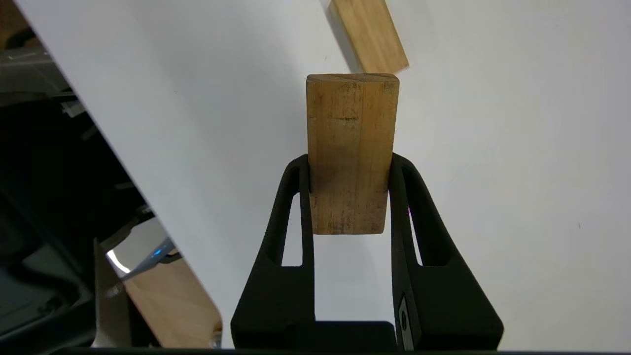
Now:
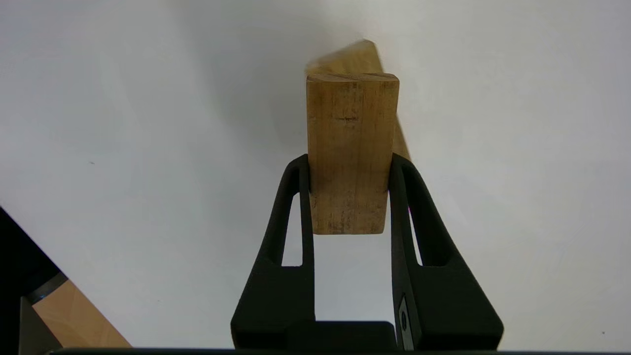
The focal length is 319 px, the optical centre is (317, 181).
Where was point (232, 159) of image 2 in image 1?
[271, 100]
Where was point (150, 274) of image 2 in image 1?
[205, 206]
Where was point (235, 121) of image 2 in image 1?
[273, 69]
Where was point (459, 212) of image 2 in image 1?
[448, 132]
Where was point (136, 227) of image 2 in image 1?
[196, 163]
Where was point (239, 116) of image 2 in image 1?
[276, 65]
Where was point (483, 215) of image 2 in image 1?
[467, 133]
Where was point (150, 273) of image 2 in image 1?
[205, 205]
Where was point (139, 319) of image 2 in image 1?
[194, 251]
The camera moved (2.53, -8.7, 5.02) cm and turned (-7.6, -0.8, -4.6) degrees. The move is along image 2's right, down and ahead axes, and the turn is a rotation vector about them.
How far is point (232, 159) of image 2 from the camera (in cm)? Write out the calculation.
In image 1: (271, 100)
Lens distortion: small
With the camera's turn undone = (271, 100) rotated by (7.6, 0.8, 4.6) degrees = (282, 50)
Shift in y = 50 - 159 = -109 px
Pixels from centre = 50 - 181 = -131 px
Depth = (focal length * move down - pixels from centre * move ahead) / shift = (319 * (-8.7) - (-131) * 5.02) / (-109) = (-2775.3 - (-657.62)) / (-109) = -2117.68 / (-109) = 19.4 cm
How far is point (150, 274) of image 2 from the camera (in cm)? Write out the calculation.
In image 1: (205, 206)
Lens distortion: small
With the camera's turn undone = (205, 206) rotated by (7.6, 0.8, 4.6) degrees = (210, 155)
Shift in y = 155 - 274 = -119 px
Pixels from centre = 155 - 181 = -26 px
Depth = (focal length * move down - pixels from centre * move ahead) / shift = (319 * (-8.7) - (-26) * 5.02) / (-119) = (-2775.3 - (-130.52)) / (-119) = -2644.78 / (-119) = 22.2 cm
